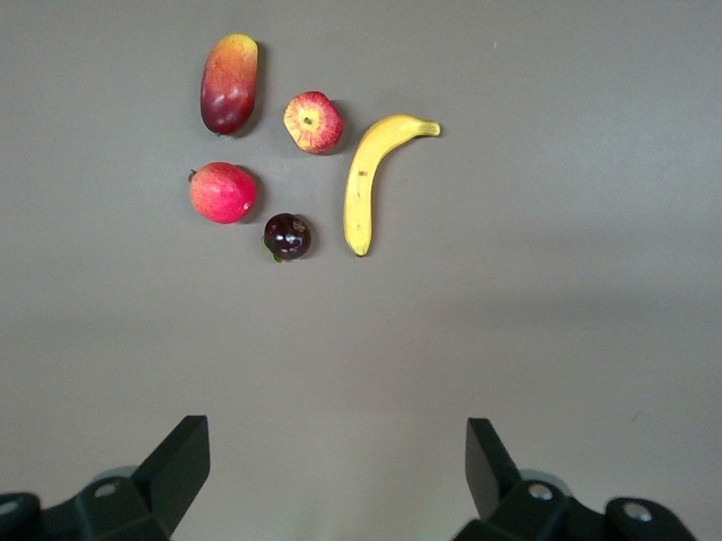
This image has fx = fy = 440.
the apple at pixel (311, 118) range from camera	51 cm
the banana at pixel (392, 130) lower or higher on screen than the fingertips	higher
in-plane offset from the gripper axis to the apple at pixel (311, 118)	left by 5 cm / up by 21 cm
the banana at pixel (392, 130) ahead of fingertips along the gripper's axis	39 cm
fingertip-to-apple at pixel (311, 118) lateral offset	left by 5 cm
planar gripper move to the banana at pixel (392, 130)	right by 4 cm / up by 21 cm
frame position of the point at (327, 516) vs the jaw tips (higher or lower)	lower
